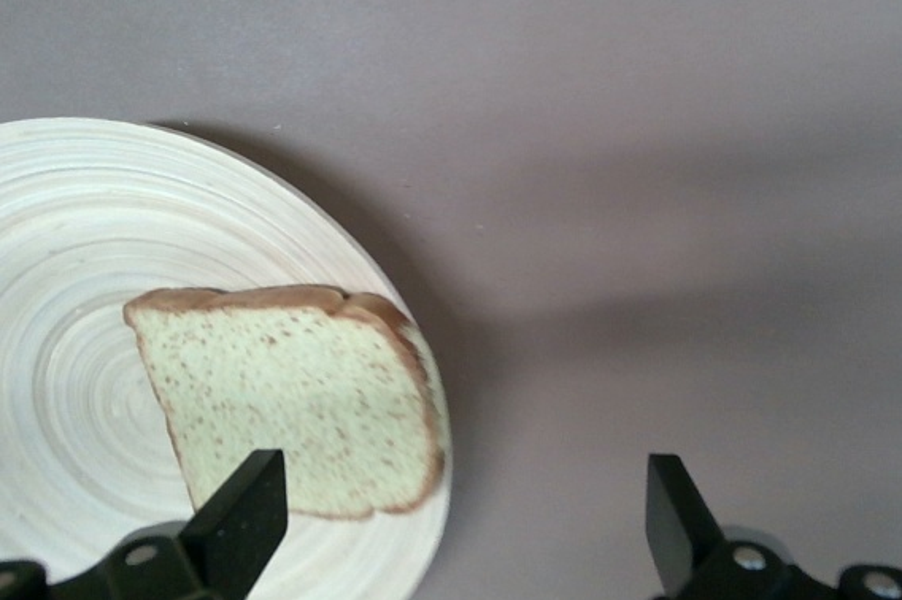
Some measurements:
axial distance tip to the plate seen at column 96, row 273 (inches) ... 4.7
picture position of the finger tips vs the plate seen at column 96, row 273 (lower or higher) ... lower
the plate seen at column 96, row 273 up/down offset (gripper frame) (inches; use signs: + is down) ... -1.3
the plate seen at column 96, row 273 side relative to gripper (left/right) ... left
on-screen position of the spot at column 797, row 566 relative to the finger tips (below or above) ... below
